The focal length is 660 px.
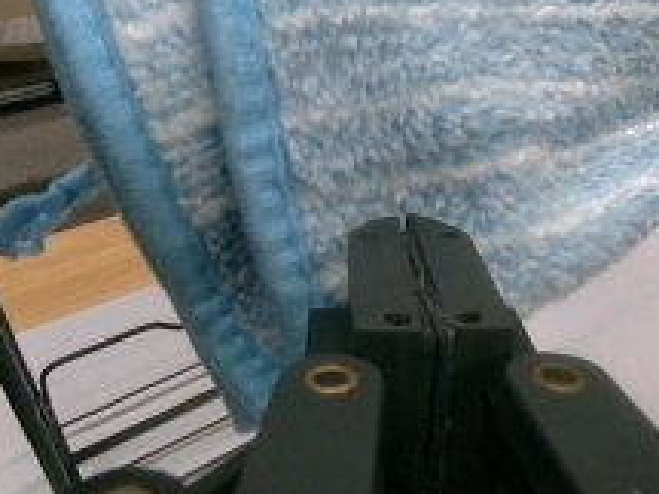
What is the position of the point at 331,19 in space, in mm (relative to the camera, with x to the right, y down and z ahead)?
(0, -43, 124)

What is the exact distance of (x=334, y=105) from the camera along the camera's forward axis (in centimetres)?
12.6

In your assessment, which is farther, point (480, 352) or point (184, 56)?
point (184, 56)

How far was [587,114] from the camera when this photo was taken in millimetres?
148

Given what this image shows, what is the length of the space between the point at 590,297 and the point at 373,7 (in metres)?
0.370

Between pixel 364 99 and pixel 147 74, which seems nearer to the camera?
pixel 147 74

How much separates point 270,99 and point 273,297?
0.036 m

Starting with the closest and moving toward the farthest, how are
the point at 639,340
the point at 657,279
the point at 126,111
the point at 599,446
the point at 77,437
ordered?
the point at 599,446, the point at 126,111, the point at 77,437, the point at 639,340, the point at 657,279

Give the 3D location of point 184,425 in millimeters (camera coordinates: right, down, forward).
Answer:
(-77, 94, 351)

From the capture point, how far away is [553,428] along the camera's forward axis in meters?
0.061

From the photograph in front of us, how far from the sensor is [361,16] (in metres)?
0.126

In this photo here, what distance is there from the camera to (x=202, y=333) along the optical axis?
4.39 inches

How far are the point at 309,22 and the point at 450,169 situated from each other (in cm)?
3.8

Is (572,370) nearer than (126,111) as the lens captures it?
Yes

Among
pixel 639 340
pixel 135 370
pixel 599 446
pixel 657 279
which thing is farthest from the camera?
pixel 657 279

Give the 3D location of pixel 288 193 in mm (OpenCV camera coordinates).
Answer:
(-7, -10, 119)

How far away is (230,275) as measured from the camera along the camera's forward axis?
11.4 cm

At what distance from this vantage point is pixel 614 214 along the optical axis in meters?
0.147

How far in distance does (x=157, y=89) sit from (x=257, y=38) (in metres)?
0.020

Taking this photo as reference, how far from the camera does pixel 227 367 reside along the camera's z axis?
114 millimetres

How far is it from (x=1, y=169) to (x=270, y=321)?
57.69 inches

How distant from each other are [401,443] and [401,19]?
0.280 ft

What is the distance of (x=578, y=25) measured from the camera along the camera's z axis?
146 mm
